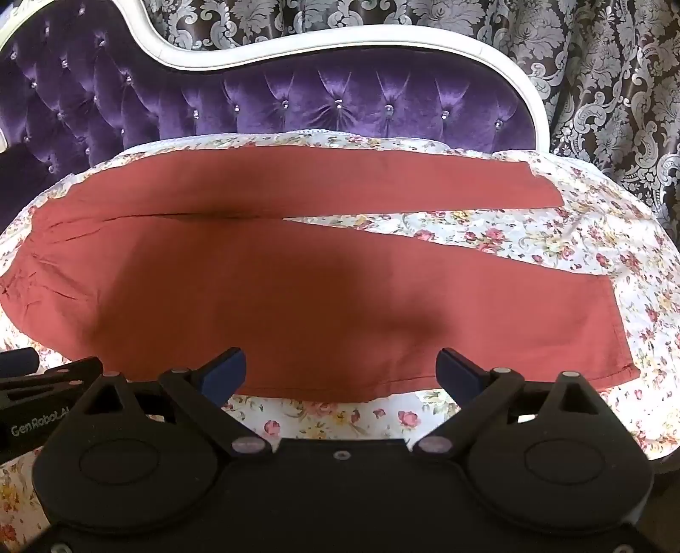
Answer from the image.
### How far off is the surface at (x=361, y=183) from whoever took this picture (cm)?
38.2

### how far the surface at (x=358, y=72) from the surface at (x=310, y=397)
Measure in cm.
48.7

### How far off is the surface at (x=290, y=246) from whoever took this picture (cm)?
30.9

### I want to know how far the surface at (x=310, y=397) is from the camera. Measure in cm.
22.0

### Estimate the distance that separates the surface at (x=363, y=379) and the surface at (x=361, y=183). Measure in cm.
24.8

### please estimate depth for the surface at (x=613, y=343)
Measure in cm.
22.8

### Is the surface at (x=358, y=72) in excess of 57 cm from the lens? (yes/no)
no

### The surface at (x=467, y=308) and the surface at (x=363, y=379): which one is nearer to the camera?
surface at (x=363, y=379)

